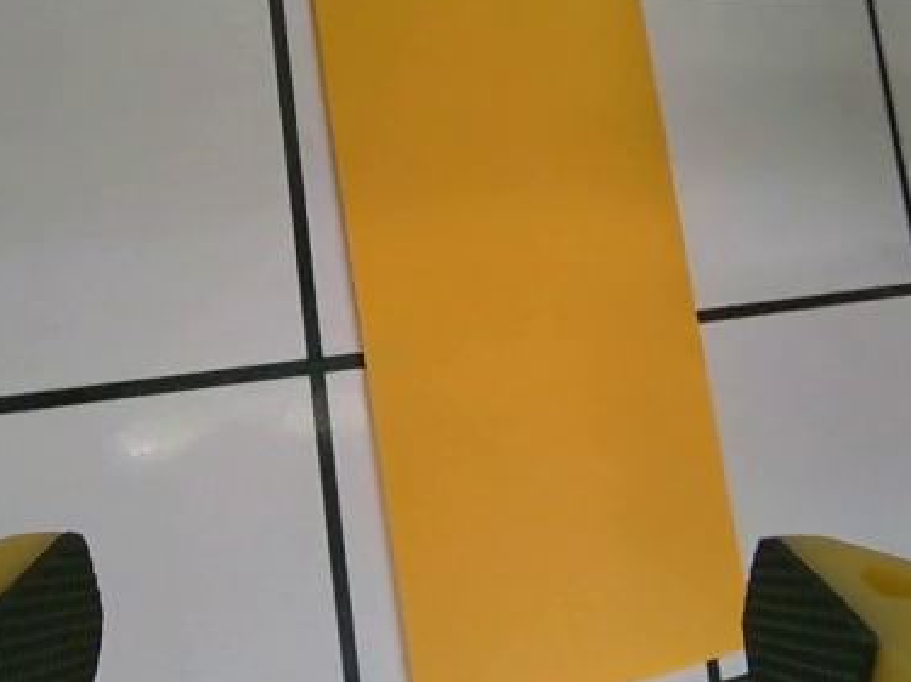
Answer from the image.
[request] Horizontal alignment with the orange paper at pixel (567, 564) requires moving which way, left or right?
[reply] Right for the orange paper at pixel (567, 564).
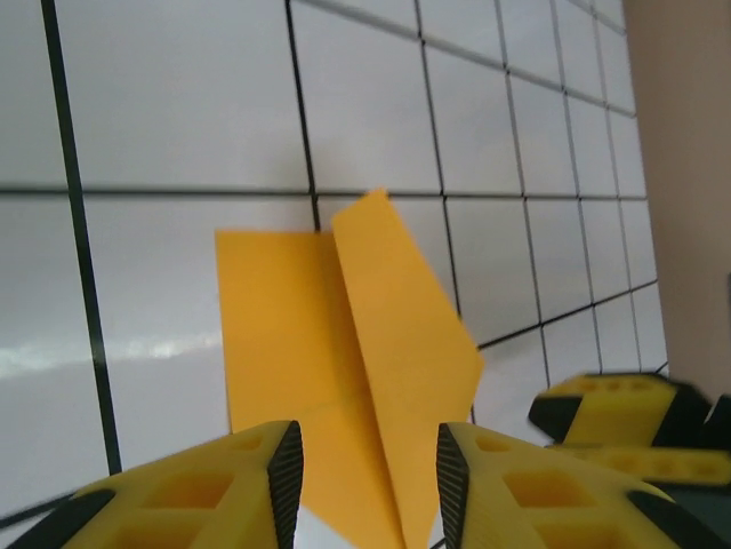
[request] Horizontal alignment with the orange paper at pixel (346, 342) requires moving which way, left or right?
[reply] Left for the orange paper at pixel (346, 342).
